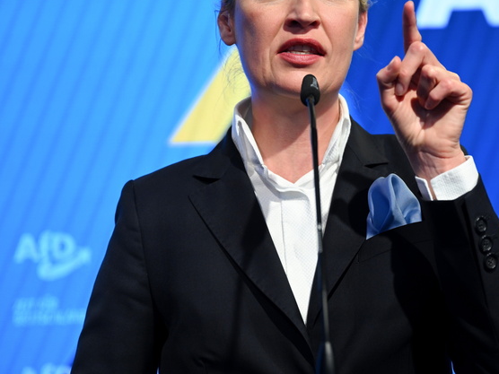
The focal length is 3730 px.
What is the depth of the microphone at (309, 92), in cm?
362.3
